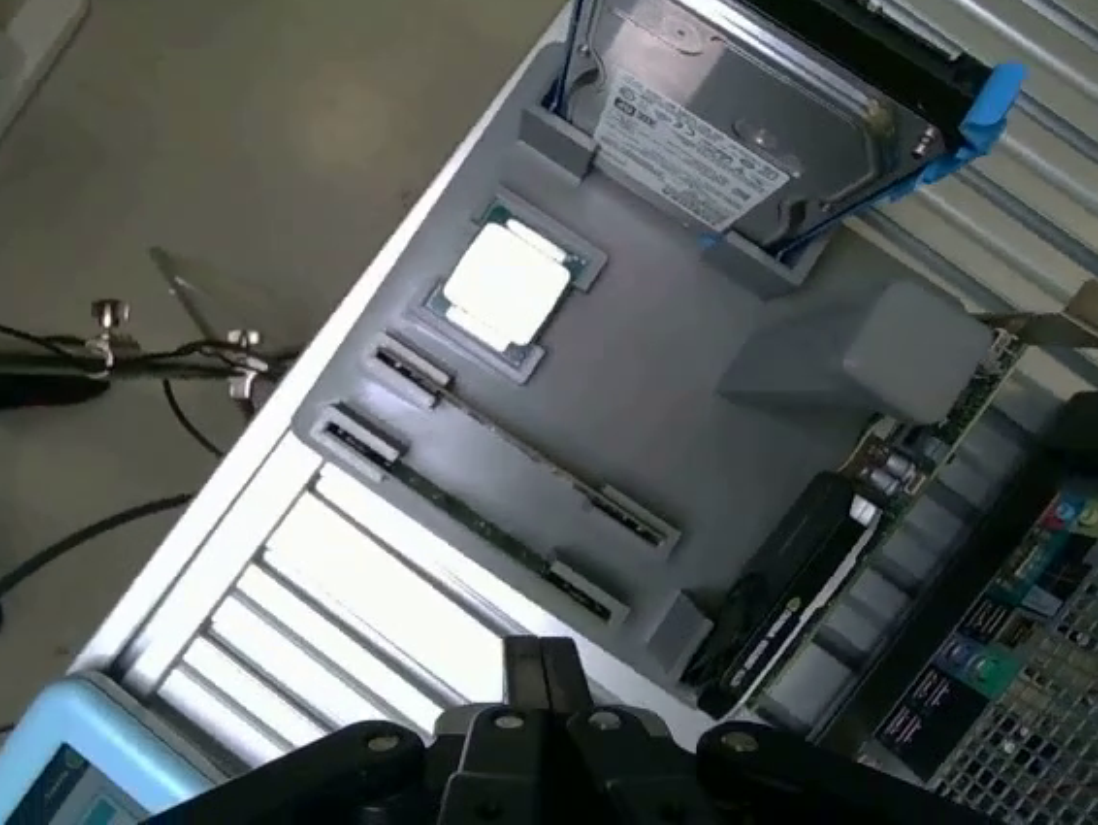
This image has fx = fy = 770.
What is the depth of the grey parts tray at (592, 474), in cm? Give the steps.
Real span ≈ 16.6 cm
Opposite edges: (483, 565), (699, 242)
Span in the image = √((699 - 483)² + (565 - 242)²) = 389 px
Depth = focal length × real span / span in the image = 770 × 16.6 / 389 = 32.9 cm
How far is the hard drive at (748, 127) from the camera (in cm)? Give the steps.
Real span ≈ 10.1 cm
Opposite edges: (577, 28), (869, 197)
Span in the image = √((869 - 577)² + (197 - 28)²) = 337 px
Depth = focal length × real span / span in the image = 770 × 10.1 / 337 = 23.1 cm
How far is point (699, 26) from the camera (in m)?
0.19
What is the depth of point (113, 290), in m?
1.18
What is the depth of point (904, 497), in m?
0.24
